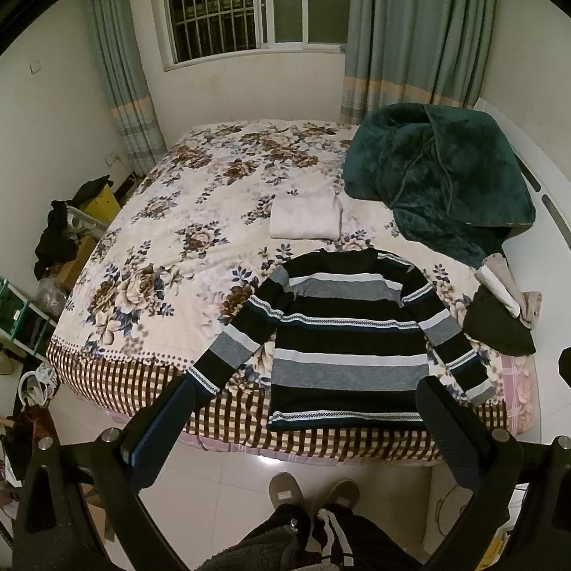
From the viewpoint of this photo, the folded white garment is 94.3 centimeters away.
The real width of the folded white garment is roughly 26.3 centimeters.
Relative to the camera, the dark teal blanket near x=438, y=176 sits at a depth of 95.4 centimeters.
